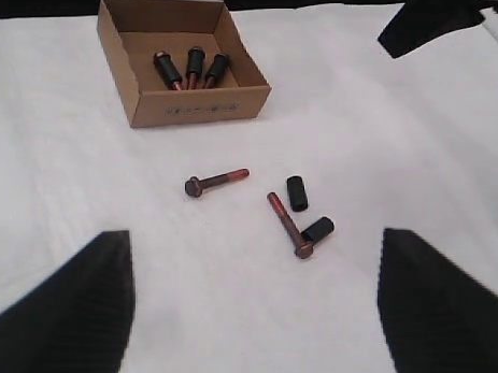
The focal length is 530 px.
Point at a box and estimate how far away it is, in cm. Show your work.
Location: (138, 26)
Endpoints: (109, 62), (245, 51)
Size in the image = sqrt((245 - 109)^2 + (62 - 51)^2) = 136 px
True size ≈ 15.7 cm
Distance = focal length * true size / size in the image = 530 * 15.7 / 136 = 61.2 cm
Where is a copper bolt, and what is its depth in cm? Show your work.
Location: (303, 247)
Endpoints: (276, 193), (308, 256)
Size in the image = sqrt((308 - 276)^2 + (256 - 193)^2) = 71 px
True size ≈ 7.3 cm
Distance = focal length * true size / size in the image = 530 * 7.3 / 71 = 54.5 cm
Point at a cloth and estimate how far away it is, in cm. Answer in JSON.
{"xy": [439, 142], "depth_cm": 71.1}
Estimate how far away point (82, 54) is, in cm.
59.3
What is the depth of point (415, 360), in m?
0.099
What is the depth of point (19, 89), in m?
0.534
